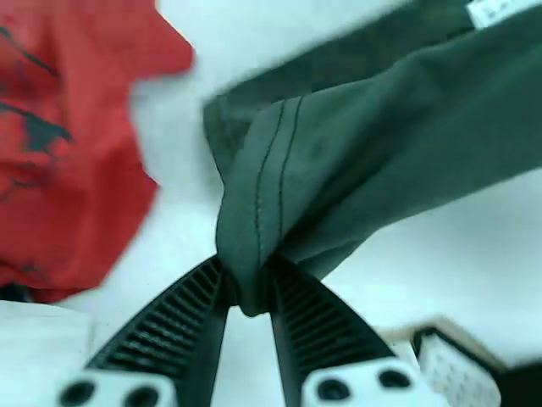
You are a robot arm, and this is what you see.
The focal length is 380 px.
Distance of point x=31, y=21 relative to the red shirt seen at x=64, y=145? 7.2 centimetres
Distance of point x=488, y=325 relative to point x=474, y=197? 8.6 centimetres
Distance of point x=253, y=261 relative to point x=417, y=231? 15.8 centimetres
